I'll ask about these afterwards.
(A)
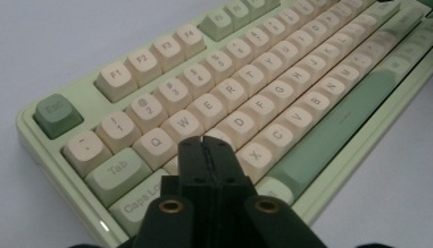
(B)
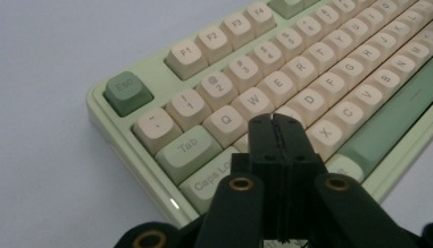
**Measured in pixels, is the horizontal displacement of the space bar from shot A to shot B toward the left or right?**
right

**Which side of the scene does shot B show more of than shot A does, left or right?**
left

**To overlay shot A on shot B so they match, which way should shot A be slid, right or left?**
right

